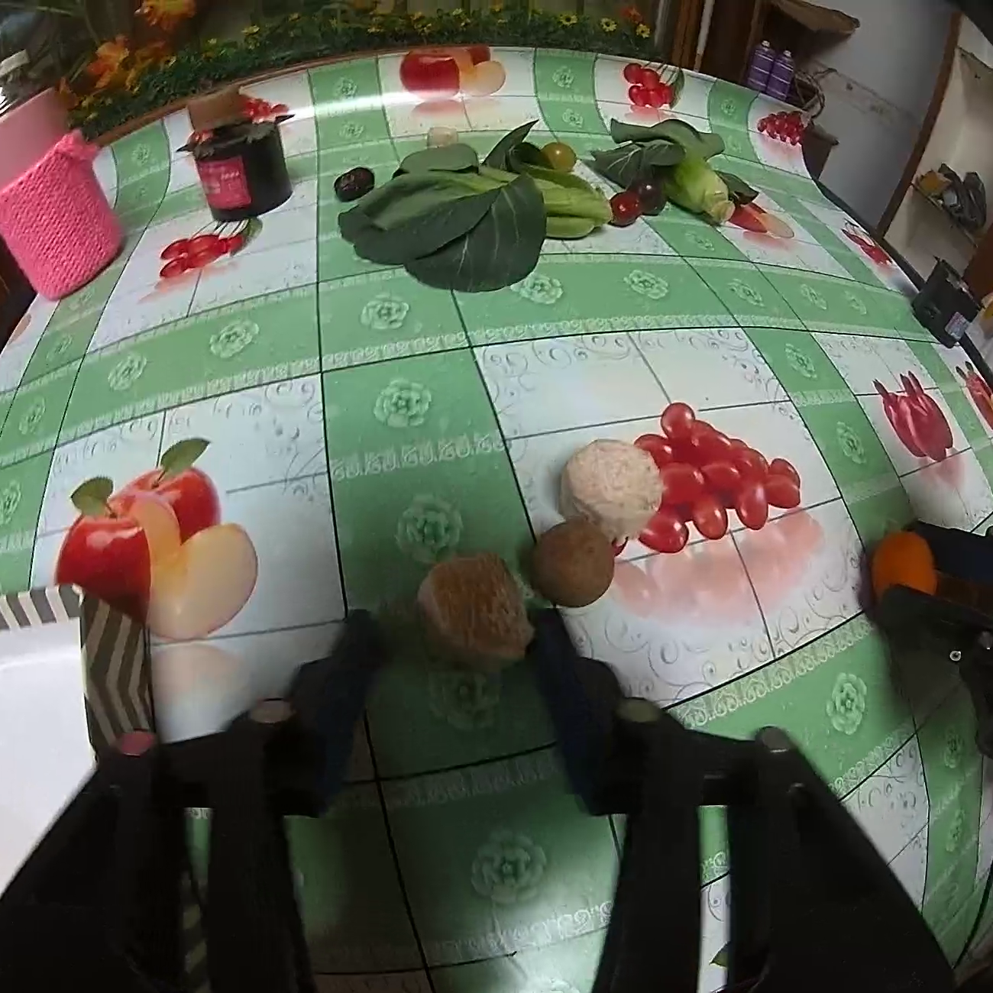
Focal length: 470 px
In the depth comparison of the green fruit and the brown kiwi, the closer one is the brown kiwi.
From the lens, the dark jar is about 21 cm away.
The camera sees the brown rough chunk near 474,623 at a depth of 11 cm.
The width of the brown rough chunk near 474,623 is 3 cm.
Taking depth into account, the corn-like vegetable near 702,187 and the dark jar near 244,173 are 29 cm apart.
